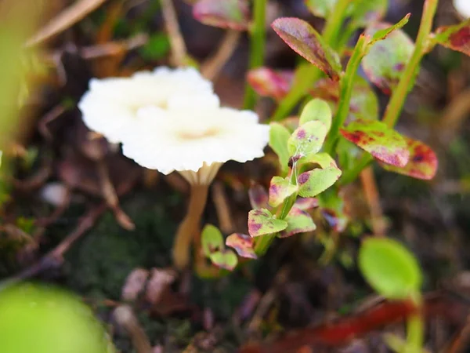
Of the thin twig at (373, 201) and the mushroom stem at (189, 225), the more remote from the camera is the thin twig.
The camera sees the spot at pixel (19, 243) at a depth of 11.5 cm.
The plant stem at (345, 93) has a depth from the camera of 10.1 cm.
